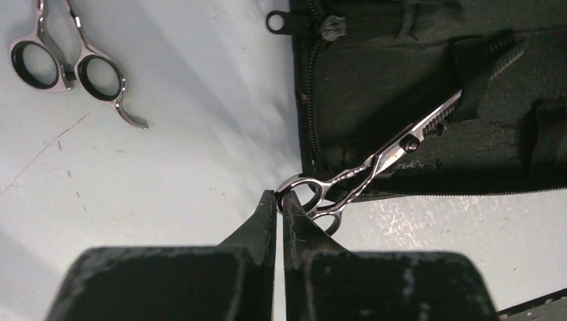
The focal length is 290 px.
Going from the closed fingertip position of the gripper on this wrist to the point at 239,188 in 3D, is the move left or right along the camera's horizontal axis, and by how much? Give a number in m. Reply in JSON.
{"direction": "left", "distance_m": 0.028}

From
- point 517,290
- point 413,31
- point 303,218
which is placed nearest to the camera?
point 303,218

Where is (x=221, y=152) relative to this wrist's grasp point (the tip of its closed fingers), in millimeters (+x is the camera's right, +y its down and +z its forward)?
(-37, -24, 23)

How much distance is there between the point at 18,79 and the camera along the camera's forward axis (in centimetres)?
15.1

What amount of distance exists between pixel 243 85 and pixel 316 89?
39 mm

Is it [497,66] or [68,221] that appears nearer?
[497,66]

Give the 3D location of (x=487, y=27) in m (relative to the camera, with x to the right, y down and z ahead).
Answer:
(0.096, -0.064, 0.136)

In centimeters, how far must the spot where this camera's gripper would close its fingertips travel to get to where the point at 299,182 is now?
1.3

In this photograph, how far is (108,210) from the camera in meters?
0.191

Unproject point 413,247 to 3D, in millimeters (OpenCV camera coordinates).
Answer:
(94, 63, 209)

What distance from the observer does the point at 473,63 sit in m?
0.140

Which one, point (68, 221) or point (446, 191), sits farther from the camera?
point (68, 221)

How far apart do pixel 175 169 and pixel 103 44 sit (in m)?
0.076

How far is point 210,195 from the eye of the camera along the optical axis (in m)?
0.186

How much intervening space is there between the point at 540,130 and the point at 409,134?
7.6 cm

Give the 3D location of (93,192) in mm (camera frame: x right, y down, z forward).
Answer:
(-124, 21, 184)

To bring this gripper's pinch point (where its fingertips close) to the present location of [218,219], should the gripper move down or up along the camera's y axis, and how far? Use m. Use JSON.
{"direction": "down", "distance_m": 0.020}

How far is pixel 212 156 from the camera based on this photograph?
17.3 cm

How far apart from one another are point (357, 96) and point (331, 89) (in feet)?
0.047

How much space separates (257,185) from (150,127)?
7.1cm

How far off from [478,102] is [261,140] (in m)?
0.118

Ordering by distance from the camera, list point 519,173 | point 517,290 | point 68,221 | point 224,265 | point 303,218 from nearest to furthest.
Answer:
point 224,265 → point 303,218 → point 519,173 → point 68,221 → point 517,290

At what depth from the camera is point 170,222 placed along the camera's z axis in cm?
19.6

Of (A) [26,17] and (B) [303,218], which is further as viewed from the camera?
(A) [26,17]

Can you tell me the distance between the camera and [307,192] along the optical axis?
0.588 ft

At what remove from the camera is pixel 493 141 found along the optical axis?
16.2 centimetres

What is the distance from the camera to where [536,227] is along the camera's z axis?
0.663ft
